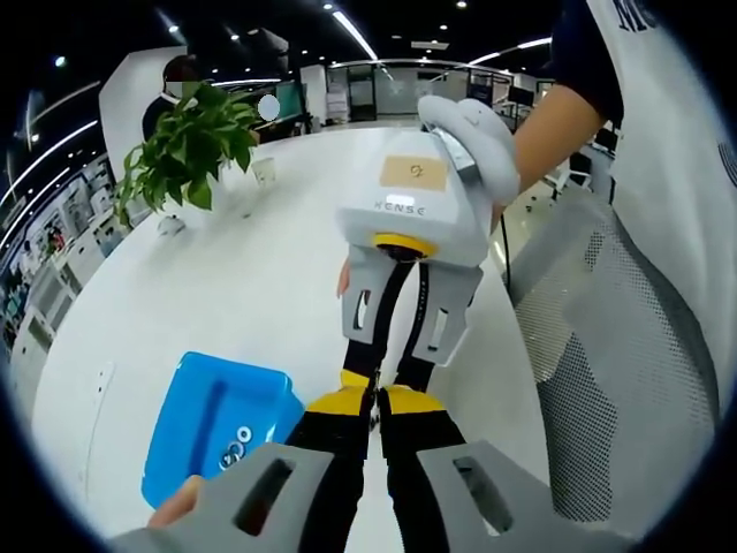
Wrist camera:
Query: How far back from the lens is point (328,88)?
A: 481.2cm B: 320.7cm
Result: A
Query: How far back from the lens is point (390,74)?
A: 1095.9cm B: 1730.2cm C: 439.6cm D: 694.1cm
Result: C
Query: How far back from the lens is point (549,349)?
A: 10.7cm B: 22.8cm C: 5.0cm D: 2.3cm
Result: B
Query: How far back from the lens is point (409,295)?
A: 29.2cm B: 59.0cm
Result: A
Query: How far back from the lens is point (583,267)?
A: 6.5cm B: 11.3cm C: 34.8cm D: 19.9cm
Result: D
Query: How far back from the lens is point (215,393)?
A: 19.5cm B: 9.2cm C: 87.3cm D: 41.3cm
Result: A
Query: How far is point (434,301) from me, looking through this camera?
A: 14.4cm B: 8.8cm
Result: A
